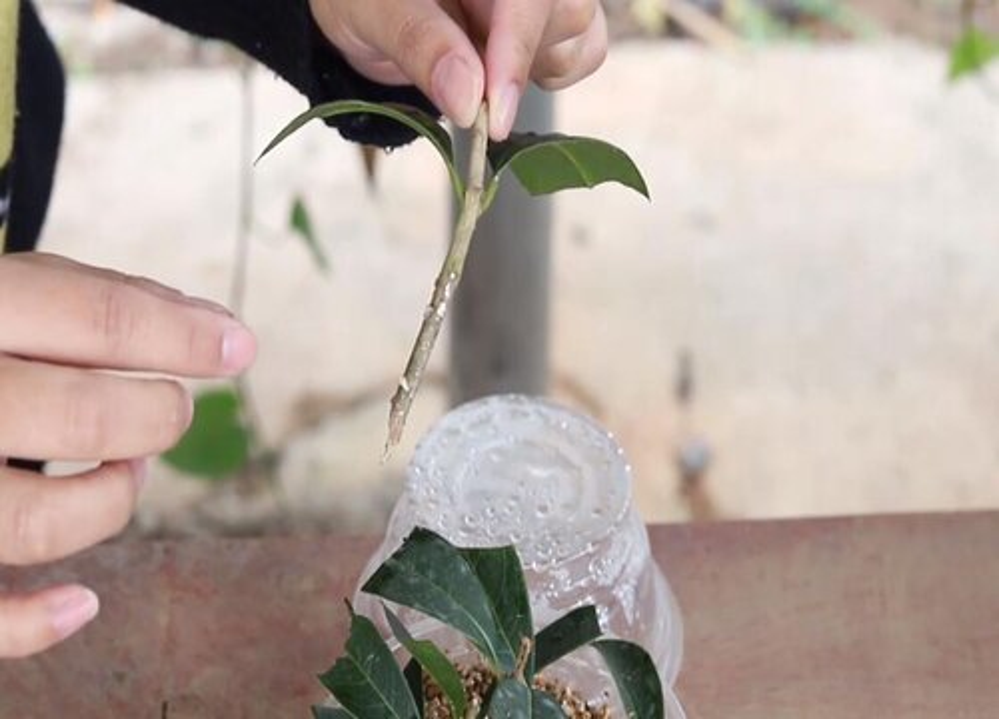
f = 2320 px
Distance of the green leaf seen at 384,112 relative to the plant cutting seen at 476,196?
~3.7 centimeters
